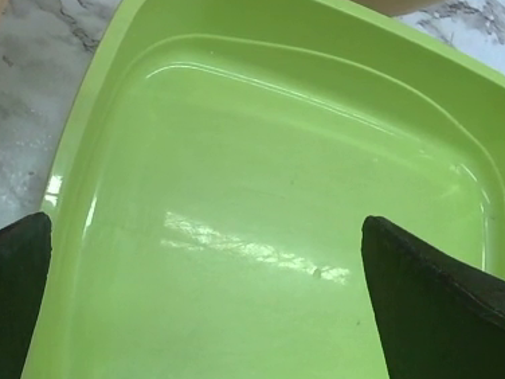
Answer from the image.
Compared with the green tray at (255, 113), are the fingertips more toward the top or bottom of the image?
The fingertips are nearer the bottom of the image than the green tray at (255, 113).
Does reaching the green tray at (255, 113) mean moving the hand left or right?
Right!
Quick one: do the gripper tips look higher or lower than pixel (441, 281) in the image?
In the image, the gripper tips appear higher than pixel (441, 281).
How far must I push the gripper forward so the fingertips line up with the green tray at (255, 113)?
It's 16 centimeters.
